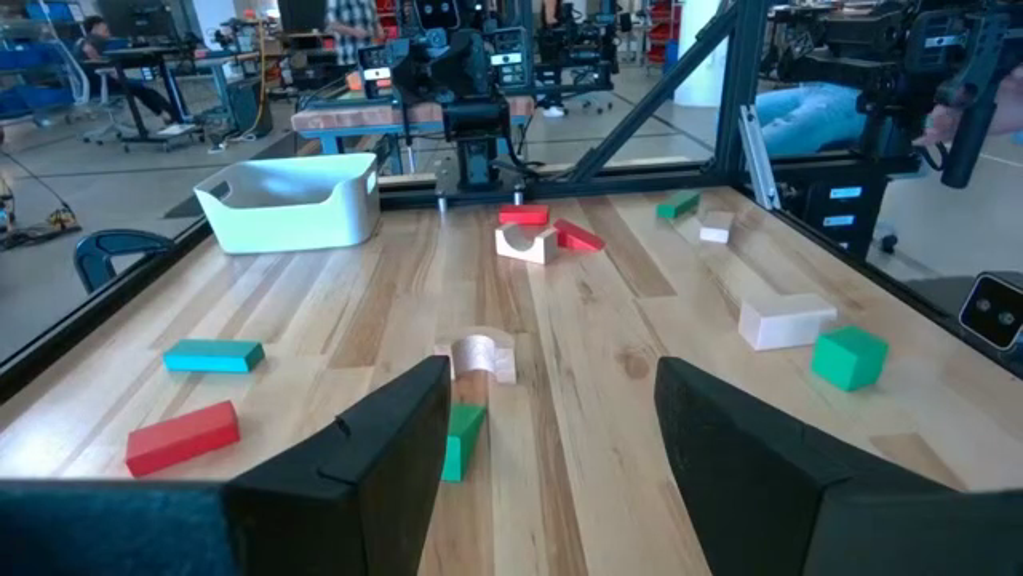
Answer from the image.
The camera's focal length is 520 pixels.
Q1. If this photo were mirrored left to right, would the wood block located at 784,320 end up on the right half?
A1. no

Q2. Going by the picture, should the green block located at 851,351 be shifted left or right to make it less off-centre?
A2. left

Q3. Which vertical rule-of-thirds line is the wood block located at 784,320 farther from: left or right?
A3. left

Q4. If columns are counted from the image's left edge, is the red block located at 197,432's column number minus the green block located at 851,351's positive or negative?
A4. negative

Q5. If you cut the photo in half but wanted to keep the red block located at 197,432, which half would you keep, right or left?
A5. left

